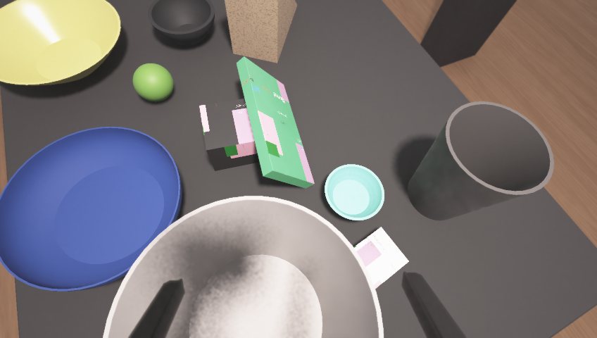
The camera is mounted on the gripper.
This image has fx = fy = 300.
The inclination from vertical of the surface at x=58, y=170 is 43 degrees.
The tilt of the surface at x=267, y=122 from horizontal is 50 degrees.
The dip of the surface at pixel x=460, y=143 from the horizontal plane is 83 degrees.
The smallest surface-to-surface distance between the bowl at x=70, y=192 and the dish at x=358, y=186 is 5 in.
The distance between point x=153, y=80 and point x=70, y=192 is 6 in.
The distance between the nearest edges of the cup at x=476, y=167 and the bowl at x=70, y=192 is 9 in.
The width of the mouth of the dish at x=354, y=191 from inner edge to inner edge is 2 in.
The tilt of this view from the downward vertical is 27 degrees.
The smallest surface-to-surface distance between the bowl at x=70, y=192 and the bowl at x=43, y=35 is 3 in.
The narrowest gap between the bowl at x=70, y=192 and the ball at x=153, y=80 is 2 in.
